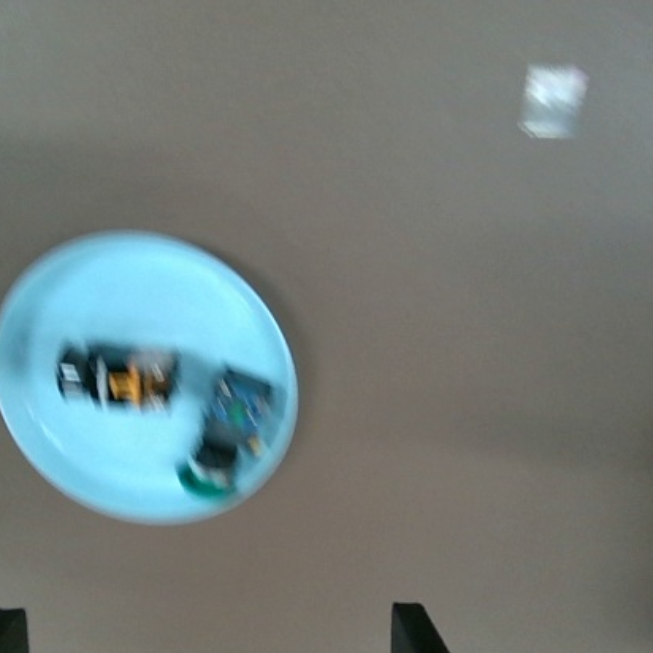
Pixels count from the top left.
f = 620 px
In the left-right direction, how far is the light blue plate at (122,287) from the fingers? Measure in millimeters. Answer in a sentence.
To line the gripper up with the light blue plate at (122,287), it needs to move 67 millimeters left.
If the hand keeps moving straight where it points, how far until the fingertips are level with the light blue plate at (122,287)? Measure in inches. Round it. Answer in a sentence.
Along where the gripper points, the separation between its tips and the light blue plate at (122,287) is 8 inches.
